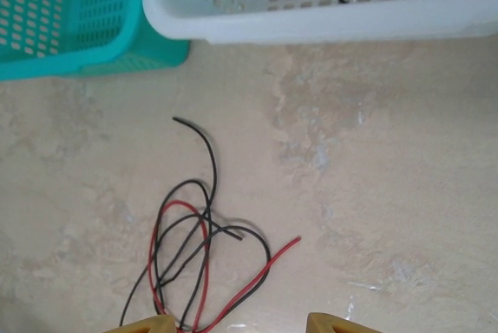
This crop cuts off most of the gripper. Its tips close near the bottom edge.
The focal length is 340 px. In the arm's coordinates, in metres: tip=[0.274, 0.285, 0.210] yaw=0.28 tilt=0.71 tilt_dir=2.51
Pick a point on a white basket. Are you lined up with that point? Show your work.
White basket: pixel (215, 21)
Going straight down, the gripper lands at: (359, 266)
Offset right in the image ≈ -0.063 m
Offset up in the image ≈ 0.155 m
Image right, in the arm's axes = (cos(yaw), sin(yaw)) = (cos(0.28), sin(0.28)) = (0.961, 0.276)
Image up, in the arm's axes = (-sin(yaw), cos(yaw)) = (-0.276, 0.961)
Move = offset right * image right + offset up * image up = -0.063 * (0.961, 0.276) + 0.155 * (-0.276, 0.961) = (-0.103, 0.132) m
New position = tip + move = (0.274, 0.285) + (-0.103, 0.132) = (0.171, 0.417) m
Distance to move = sqrt((-0.103)^2 + 0.132^2) = 0.167 m
Lined up (within 0.02 m)? 0.167 >= 0.02, so no
